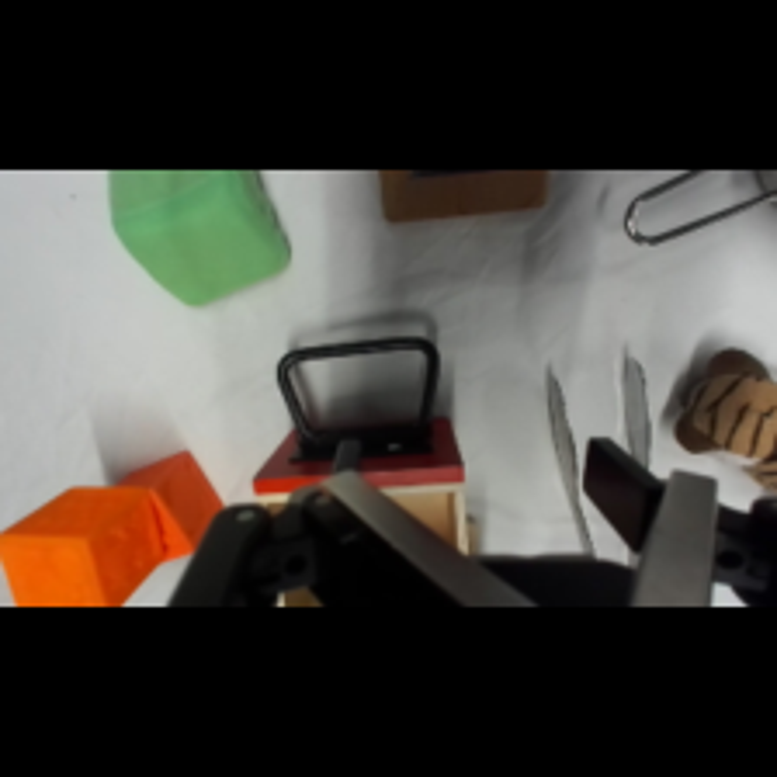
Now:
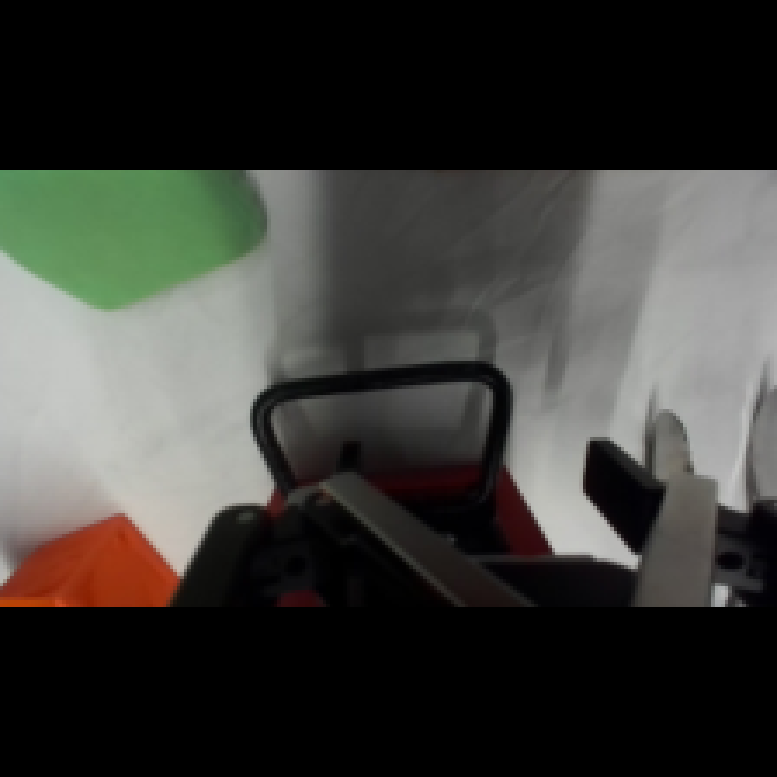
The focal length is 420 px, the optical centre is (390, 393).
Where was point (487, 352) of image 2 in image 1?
[432, 336]
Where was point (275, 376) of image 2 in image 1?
[293, 351]
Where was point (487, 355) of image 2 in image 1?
[431, 338]
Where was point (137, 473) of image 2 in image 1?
[199, 419]
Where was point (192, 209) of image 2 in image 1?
[249, 246]
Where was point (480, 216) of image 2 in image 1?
[421, 249]
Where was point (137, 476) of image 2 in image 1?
[199, 421]
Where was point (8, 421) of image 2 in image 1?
[122, 380]
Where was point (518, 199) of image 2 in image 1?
[444, 239]
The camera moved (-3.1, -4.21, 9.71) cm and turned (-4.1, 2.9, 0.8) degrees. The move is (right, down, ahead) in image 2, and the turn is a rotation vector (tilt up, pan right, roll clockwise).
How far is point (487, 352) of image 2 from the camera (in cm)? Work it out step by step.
Match in image 1: (432, 336)
Lens distortion: small
With the camera's turn undone = (432, 336) rotated by (4.1, -2.9, -0.8) degrees = (410, 305)
Shift in x = 410 - 487 = -77 px
Pixels from centre = 410 - 390 = 20 px
Depth = (focal length · move right - pixels from centre · move ahead) / shift = (420 · (-3.1) - 20 · 9.71) / (-77) = (-1302 - 194.2) / (-77) = -1496.2 / (-77) = 19.4 cm
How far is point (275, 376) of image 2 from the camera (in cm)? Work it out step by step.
Match in image 1: (293, 351)
Lens distortion: small
With the camera's turn undone = (293, 351) rotated by (4.1, -2.9, -0.8) degrees = (268, 321)
Shift in y = 321 - 376 = -55 px
Pixels from centre = 321 - 393 = -72 px
Depth = (focal length · move down - pixels from centre · move ahead) / shift = (420 · (-4.21) - (-72) · 9.71) / (-55) = (-1768.2 - (-699.12)) / (-55) = -1069.08 / (-55) = 19.4 cm
